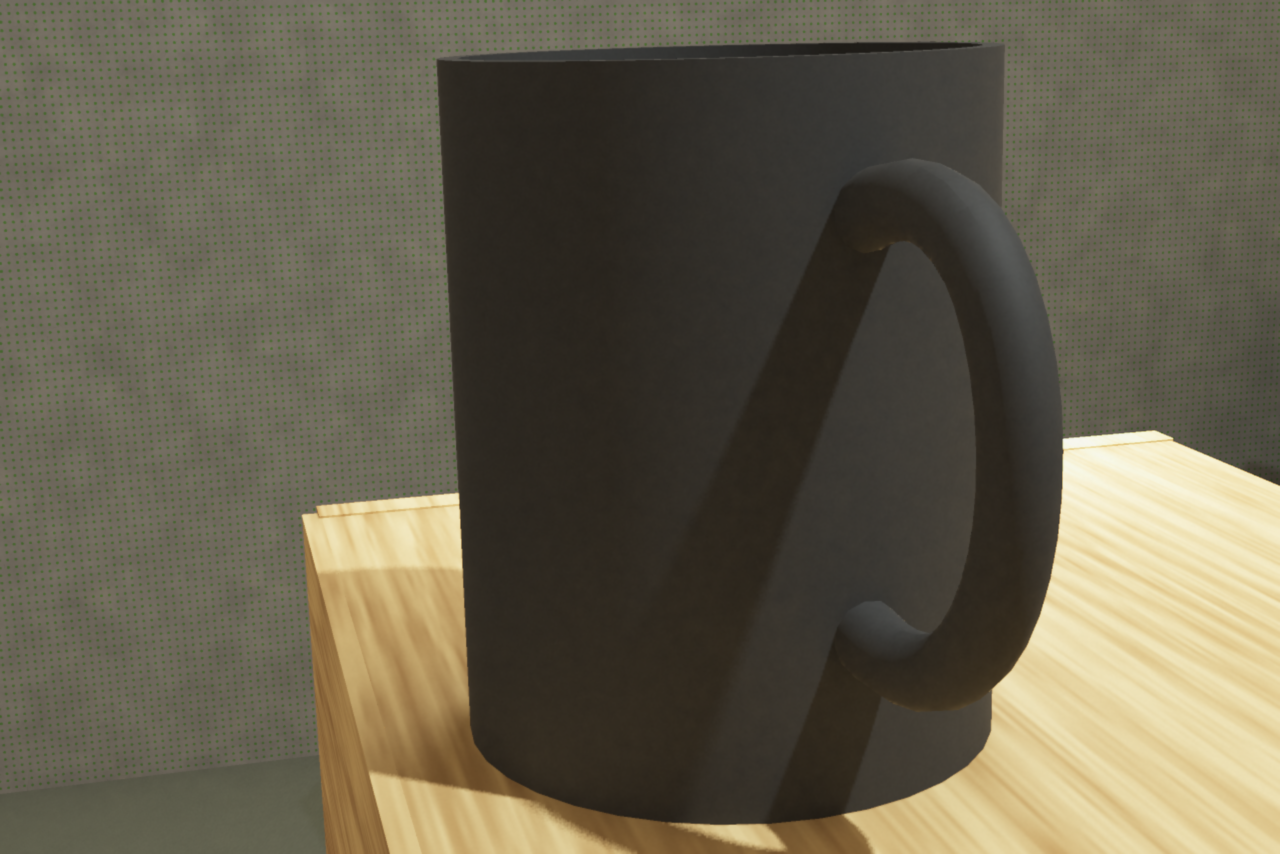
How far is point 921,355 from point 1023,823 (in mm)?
64

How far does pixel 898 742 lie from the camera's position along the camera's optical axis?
0.245 metres

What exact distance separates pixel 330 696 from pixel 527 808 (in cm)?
10.6

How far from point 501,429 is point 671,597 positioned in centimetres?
3.3

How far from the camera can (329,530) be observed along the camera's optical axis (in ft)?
1.259

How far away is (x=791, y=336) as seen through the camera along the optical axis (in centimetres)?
22.6

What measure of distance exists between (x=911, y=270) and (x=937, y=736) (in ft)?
0.217

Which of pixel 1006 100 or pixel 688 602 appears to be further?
pixel 1006 100

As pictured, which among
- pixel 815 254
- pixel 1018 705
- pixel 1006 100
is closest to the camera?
pixel 815 254

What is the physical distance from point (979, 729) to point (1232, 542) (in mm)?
122

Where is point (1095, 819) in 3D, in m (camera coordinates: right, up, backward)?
(0.061, -0.052, -0.239)

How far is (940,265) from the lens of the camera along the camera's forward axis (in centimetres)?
20.5

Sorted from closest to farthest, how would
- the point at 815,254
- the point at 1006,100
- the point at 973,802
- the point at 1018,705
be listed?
the point at 815,254 → the point at 973,802 → the point at 1018,705 → the point at 1006,100

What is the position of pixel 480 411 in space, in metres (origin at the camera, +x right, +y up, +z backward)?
(-0.022, 0.002, -0.248)

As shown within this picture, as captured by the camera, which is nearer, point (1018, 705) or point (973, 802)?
point (973, 802)

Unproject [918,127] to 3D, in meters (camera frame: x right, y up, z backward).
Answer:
(0.035, 0.038, -0.227)

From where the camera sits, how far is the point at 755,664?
0.772ft

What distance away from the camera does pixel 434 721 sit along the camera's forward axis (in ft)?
0.914

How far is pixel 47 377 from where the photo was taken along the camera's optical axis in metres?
2.627

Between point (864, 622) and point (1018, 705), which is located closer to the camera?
point (864, 622)

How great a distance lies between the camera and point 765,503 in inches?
9.07

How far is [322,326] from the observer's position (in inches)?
106.71

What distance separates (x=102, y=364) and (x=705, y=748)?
8.324ft
